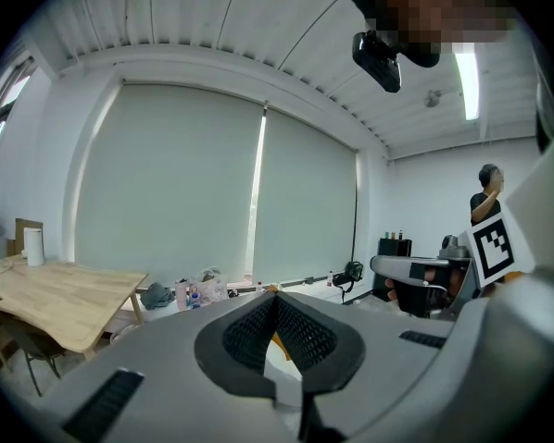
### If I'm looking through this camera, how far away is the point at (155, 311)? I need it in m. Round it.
~0.8 m.

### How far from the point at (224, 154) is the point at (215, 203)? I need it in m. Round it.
~0.5 m.

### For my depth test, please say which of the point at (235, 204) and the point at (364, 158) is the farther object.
The point at (364, 158).

